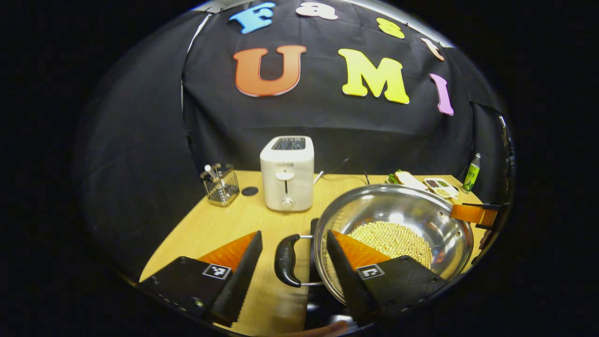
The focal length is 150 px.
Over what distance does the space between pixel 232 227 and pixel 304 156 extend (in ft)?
0.77

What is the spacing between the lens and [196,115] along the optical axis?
1.624ft

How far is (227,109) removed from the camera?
508mm

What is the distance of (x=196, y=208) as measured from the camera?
330mm

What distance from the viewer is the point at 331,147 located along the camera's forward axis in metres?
0.58

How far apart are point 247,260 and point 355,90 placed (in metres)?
0.67

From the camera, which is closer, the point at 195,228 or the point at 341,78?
the point at 195,228

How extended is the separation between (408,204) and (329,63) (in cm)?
62.1

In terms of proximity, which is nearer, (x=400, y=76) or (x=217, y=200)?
(x=217, y=200)

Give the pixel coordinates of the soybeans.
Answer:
(392,240)

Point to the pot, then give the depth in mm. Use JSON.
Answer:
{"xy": [420, 216], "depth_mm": 205}

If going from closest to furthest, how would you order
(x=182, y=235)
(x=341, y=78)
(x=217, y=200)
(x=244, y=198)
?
(x=182, y=235) < (x=217, y=200) < (x=244, y=198) < (x=341, y=78)

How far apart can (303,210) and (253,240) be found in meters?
0.23

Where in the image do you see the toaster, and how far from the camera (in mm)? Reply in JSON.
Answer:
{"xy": [286, 173], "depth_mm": 300}

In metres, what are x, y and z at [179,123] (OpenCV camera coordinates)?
(-0.489, -0.220, 0.447)

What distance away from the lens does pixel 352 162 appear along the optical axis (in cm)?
60.6

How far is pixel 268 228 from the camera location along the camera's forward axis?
0.956 feet

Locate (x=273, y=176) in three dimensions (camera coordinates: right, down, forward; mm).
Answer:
(-51, 15, 307)

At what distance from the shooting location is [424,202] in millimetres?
205

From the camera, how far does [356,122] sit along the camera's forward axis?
545 millimetres
